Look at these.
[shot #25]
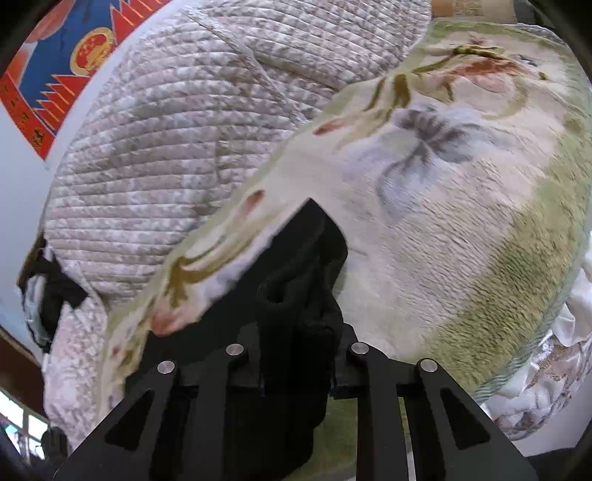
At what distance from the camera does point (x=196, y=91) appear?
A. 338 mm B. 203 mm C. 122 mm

A. 338 mm

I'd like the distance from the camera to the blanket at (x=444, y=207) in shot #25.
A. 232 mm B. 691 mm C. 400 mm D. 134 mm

D. 134 mm

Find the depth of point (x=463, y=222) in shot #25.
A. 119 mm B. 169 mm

A. 119 mm

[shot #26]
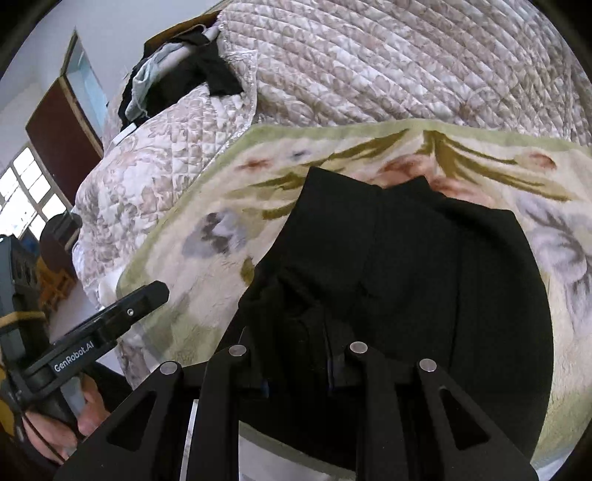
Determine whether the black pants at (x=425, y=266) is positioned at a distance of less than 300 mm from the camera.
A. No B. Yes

B. Yes

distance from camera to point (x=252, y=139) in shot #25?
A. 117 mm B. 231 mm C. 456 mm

C. 456 mm

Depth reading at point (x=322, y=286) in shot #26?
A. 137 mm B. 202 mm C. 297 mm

A. 137 mm

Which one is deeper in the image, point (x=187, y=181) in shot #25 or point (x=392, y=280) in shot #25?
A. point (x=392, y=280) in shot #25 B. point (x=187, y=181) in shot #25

B. point (x=187, y=181) in shot #25

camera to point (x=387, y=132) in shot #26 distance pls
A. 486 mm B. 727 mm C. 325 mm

C. 325 mm

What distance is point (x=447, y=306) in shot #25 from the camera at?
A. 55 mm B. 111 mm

B. 111 mm

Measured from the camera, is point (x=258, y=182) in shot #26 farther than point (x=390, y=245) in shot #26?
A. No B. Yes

B. Yes

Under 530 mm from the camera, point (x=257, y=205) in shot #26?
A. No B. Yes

B. Yes

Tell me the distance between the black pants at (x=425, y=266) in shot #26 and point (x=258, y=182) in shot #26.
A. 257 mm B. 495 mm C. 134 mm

A. 257 mm

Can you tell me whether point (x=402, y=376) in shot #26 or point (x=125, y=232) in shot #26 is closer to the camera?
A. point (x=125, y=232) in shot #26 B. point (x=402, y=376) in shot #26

B. point (x=402, y=376) in shot #26

